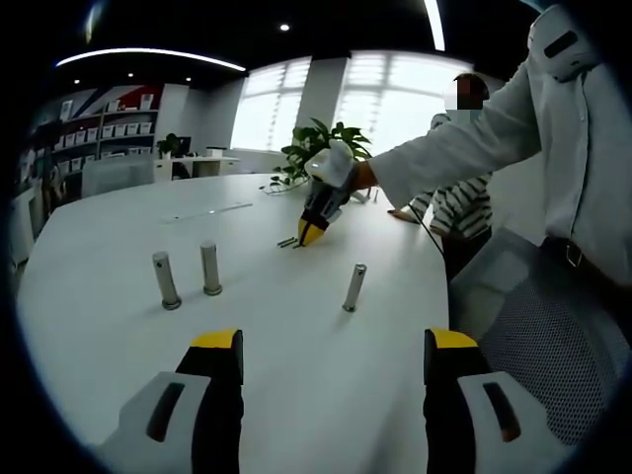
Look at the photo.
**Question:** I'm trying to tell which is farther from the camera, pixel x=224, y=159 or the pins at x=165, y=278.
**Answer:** pixel x=224, y=159

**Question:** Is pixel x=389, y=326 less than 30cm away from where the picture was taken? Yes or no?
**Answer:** yes

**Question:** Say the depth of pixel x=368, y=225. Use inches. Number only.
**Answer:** 25.4

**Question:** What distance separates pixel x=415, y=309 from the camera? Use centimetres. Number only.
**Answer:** 27.8

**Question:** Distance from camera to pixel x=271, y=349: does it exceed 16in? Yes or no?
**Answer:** no

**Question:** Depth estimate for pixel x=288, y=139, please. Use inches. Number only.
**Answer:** 120.9

